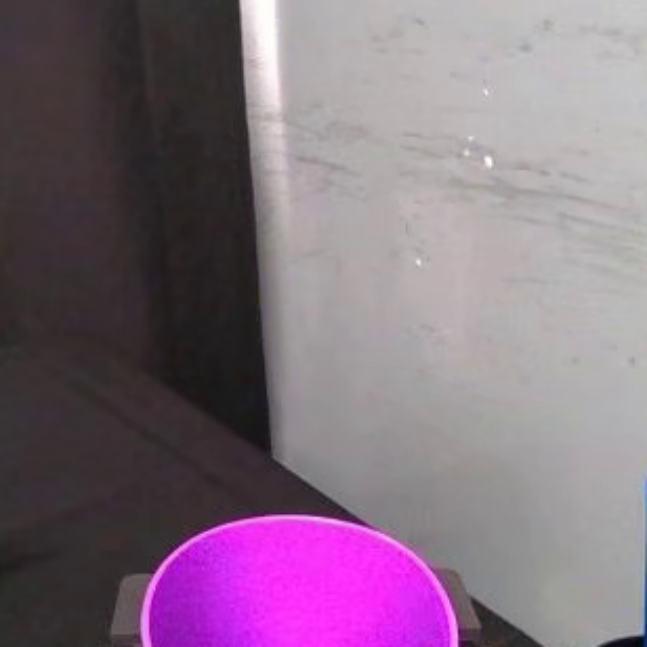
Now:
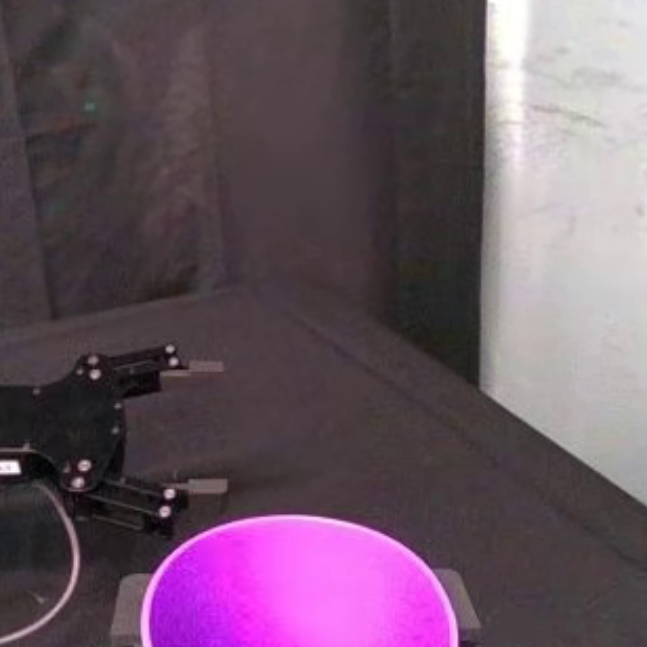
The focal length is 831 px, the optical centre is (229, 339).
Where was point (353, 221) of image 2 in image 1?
[128, 275]
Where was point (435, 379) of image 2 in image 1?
[206, 434]
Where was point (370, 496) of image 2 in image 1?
[135, 567]
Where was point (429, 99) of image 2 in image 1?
[194, 153]
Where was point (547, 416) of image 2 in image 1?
[332, 452]
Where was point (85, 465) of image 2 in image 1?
out of view
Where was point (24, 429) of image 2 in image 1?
out of view
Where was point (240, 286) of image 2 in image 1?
[14, 349]
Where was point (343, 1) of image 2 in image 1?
[99, 58]
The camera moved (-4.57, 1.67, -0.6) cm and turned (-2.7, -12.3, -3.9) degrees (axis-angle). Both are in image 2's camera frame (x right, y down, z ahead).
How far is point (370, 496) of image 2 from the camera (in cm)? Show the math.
Match in image 1: (135, 567)
Lens distortion: small
With the camera's turn undone = (135, 567) rotated by (2.7, 12.3, 3.9) degrees = (300, 524)
Shift in x = 300 − 370 = -70 px
Pixels from centre = 300 − 229 = 71 px
Depth = (focal length × move right − pixels from centre × move ahead) ÷ shift = (831 × (-4.57) − 71 × (-0.6)) ÷ (-70) = (-3797.67 − (-42.6)) ÷ (-70) = -3755.07 ÷ (-70) = 53.6 cm
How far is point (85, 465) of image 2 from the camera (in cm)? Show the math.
Match in image 1: out of view, so can't triangulate
Depth ≈ 38.7 cm
